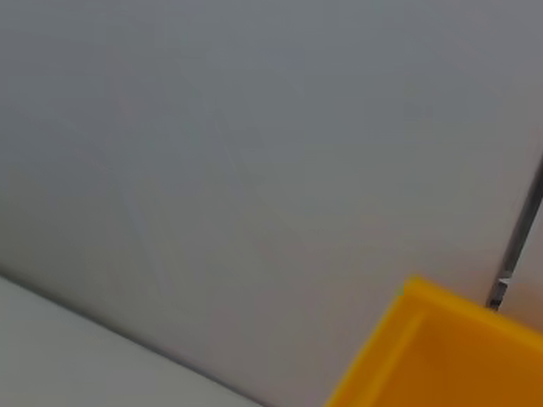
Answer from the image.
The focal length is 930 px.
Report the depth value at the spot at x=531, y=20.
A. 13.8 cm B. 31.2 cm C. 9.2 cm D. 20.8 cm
B

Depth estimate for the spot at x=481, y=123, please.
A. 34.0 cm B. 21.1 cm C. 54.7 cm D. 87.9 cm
A

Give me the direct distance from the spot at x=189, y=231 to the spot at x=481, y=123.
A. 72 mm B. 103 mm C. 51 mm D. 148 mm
D

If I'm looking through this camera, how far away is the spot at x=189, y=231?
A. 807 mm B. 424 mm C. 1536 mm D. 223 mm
B

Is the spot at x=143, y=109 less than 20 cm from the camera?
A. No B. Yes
A

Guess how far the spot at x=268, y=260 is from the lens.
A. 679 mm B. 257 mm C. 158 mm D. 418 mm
D

